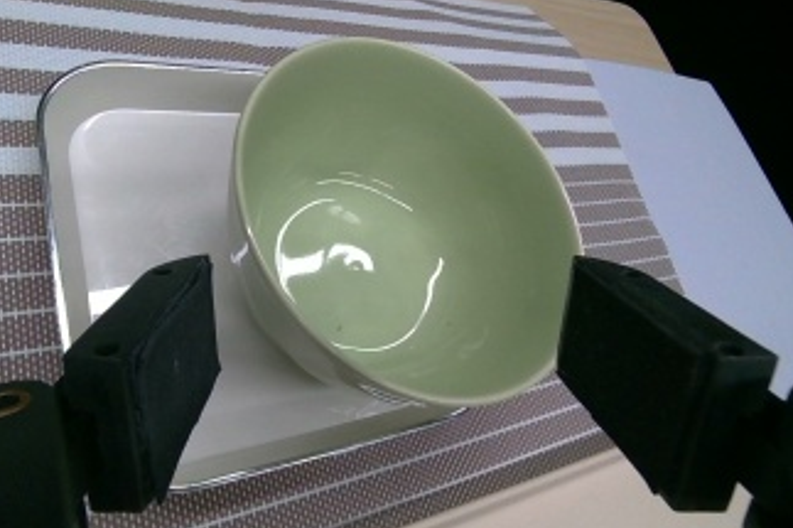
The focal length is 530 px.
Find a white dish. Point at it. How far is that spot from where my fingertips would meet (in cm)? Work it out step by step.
Where the fingertips would meet: pixel (398, 325), depth ≈ 11.4 cm
White dish: pixel (138, 121), depth ≈ 20.3 cm
Ahead = object depth - fingertip depth = 20.3 - 11.4 = 8.9 cm
Right of the fingertips ≈ -9.2 cm
Down from the fingertips ≈ -7.2 cm
Straight-line distance = √(ahead² + right² + down²) = √(8.9² + (-9.2)² + (-7.2)²) = 14.7 cm
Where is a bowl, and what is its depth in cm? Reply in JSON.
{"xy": [406, 236], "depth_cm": 22.9}
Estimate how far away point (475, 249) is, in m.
0.213
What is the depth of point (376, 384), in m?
0.133
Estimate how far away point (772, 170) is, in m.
0.467
